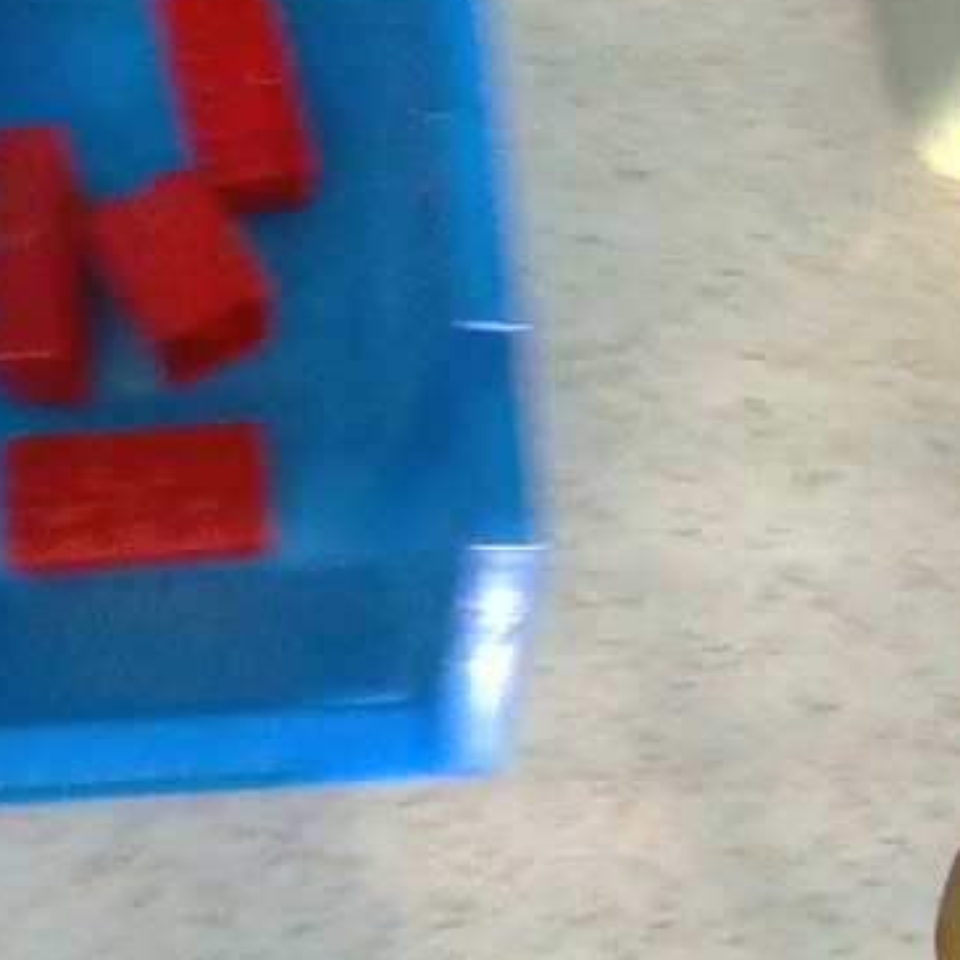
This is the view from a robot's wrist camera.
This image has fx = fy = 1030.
If the end effector should aim straight at the red lego at (230, 61), what in-plane move is needed? Give it in centimetres. Number only. Count right and up as positive.

-5.2, 6.0

Teleop check — nudging the hand 9 cm forward, would it still be short of the red lego at (230, 61)?

Yes.

